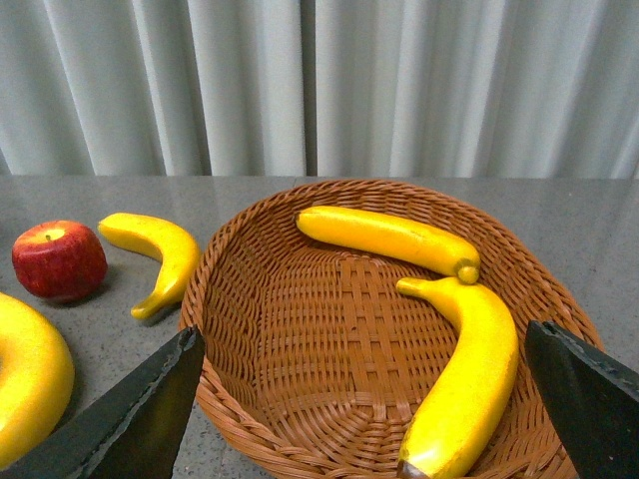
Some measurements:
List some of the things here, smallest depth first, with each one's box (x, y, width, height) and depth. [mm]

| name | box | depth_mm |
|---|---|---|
| yellow banana | [396, 277, 122, 202] | 201 |
| yellow banana | [0, 292, 75, 177] | 233 |
| brown wicker basket | [180, 180, 422, 299] | 276 |
| red apple | [12, 220, 96, 82] | 323 |
| yellow banana | [296, 206, 184, 77] | 339 |
| yellow banana | [98, 213, 103, 106] | 360 |
| white curtain | [0, 0, 639, 178] | 595 |

